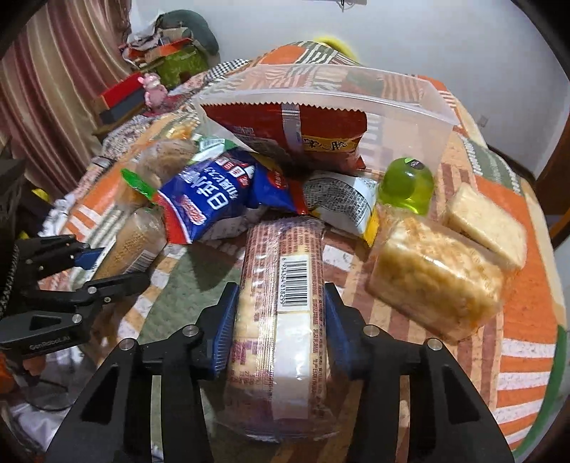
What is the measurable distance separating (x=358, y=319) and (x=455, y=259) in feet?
0.195

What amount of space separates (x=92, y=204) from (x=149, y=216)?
0.751 ft

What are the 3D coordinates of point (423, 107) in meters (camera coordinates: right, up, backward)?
(0.179, 0.161, -0.195)

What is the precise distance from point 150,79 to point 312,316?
1192 mm

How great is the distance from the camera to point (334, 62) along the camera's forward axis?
22.56 inches

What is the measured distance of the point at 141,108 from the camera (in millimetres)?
833

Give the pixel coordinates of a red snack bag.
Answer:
[291, 131]

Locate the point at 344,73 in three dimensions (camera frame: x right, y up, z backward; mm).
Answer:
(86, 213, -221)

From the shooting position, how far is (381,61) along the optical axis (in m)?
0.993

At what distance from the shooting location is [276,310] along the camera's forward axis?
0.335 feet

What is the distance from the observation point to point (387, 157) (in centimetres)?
15.6

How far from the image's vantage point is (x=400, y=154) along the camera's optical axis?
148 mm

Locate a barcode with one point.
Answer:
(294, 284)

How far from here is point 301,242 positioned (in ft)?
0.416

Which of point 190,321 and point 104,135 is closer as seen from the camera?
point 190,321

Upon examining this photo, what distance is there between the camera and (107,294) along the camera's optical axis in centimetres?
11.9

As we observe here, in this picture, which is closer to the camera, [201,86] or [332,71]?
[332,71]

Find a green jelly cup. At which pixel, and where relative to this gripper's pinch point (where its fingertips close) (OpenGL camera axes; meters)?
[405,185], offset (0.091, 0.074, -0.009)

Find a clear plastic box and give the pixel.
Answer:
(410, 107)

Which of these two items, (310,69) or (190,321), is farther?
(310,69)

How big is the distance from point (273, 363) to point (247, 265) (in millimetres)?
57
